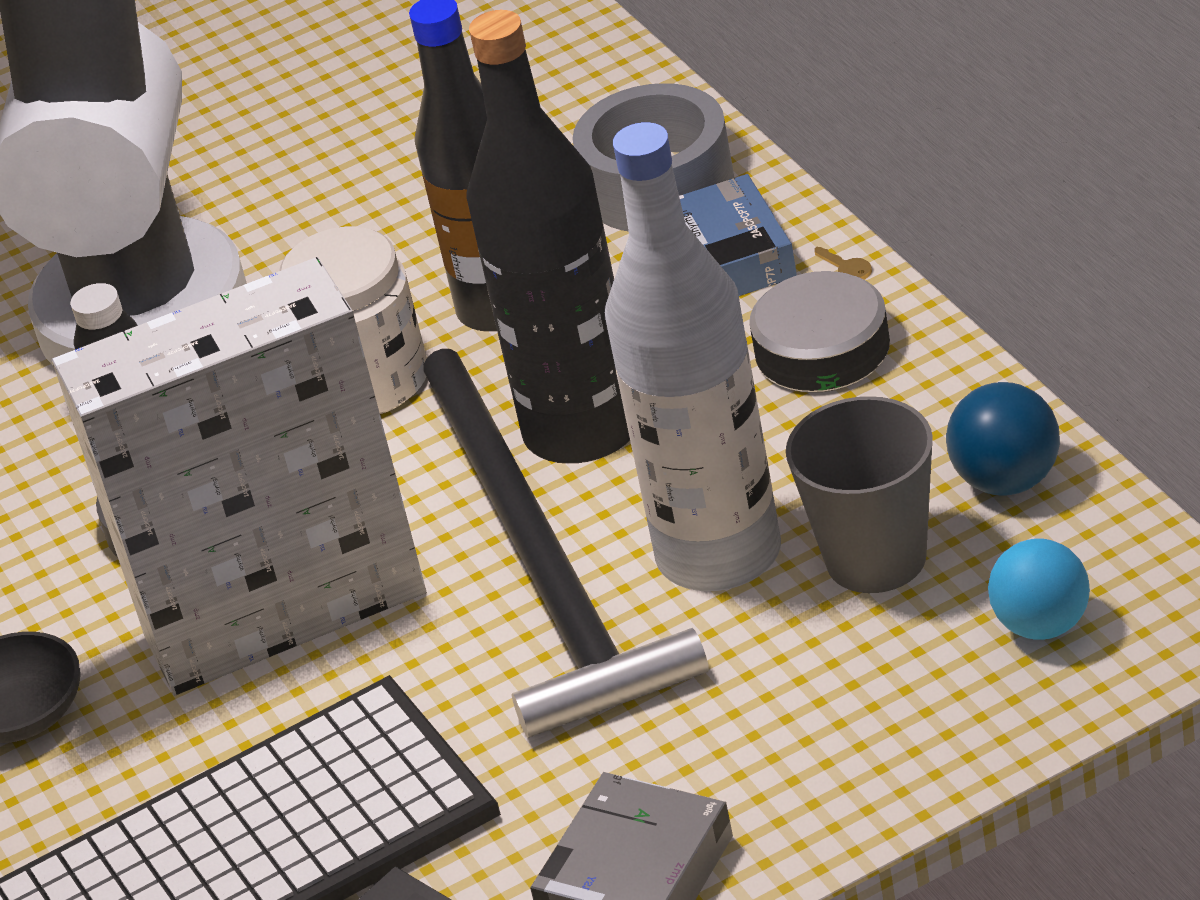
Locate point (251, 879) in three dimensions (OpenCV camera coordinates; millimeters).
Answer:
(-191, 235, 1973)

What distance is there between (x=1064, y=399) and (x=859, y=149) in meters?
0.482

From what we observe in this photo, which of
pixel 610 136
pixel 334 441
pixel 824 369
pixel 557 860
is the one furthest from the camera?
pixel 610 136

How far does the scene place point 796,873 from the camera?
1.935m

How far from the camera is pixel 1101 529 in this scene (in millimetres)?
2100

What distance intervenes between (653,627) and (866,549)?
5.32 inches

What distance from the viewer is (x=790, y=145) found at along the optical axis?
385.7 cm

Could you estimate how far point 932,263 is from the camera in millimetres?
3664

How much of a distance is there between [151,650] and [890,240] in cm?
168.6

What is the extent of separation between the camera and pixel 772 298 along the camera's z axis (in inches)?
88.85

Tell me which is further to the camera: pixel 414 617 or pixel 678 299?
pixel 414 617

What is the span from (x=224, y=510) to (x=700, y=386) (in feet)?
0.926

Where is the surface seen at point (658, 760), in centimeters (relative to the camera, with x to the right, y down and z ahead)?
(3.3, 17.4, 201.6)

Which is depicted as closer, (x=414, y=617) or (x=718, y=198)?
(x=414, y=617)

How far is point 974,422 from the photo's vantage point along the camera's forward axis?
2098 millimetres

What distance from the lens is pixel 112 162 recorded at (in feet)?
7.378

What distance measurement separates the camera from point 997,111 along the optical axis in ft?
12.609
